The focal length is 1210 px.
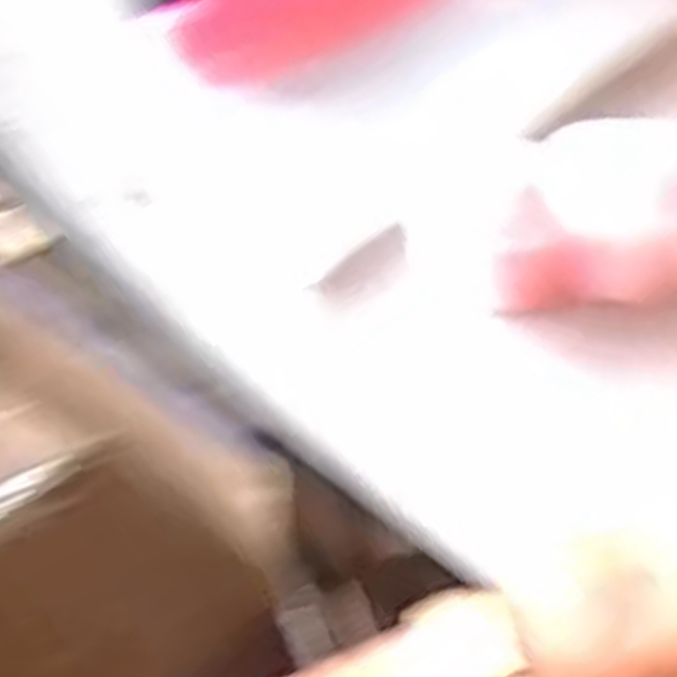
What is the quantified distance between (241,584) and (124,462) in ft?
0.279

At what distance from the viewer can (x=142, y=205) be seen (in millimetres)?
413

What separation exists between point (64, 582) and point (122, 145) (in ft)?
0.740

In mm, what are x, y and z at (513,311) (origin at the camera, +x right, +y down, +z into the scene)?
(51, -8, 351)

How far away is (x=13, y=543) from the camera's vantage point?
56.4 cm

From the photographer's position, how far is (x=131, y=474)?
58.5 centimetres

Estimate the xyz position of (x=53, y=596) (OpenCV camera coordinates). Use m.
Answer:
(-0.122, 0.112, 0.561)

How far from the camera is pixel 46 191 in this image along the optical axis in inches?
16.64

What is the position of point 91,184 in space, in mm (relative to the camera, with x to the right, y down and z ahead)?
(-81, -52, 420)

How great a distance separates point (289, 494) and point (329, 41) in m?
0.215

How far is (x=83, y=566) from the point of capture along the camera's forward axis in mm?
563

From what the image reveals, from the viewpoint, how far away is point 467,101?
1.300 feet

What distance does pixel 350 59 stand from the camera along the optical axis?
413 millimetres

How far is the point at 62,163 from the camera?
42.7 centimetres

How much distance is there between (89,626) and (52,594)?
0.84 inches

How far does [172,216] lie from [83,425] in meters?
0.225

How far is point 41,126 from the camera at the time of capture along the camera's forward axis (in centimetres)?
43.7

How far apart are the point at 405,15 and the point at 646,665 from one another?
0.246 m
